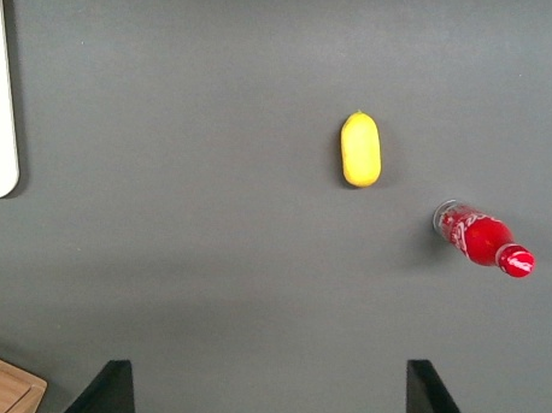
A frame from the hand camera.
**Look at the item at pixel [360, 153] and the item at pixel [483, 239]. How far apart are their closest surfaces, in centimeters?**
9 cm

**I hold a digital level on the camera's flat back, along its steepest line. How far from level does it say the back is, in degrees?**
11 degrees

